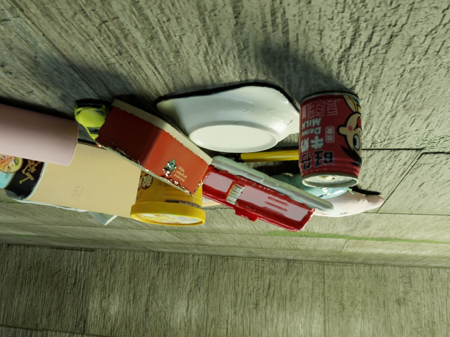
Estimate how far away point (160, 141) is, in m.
0.591
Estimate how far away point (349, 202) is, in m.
0.931
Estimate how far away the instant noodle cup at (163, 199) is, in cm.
76.9
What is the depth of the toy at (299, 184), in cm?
84.3
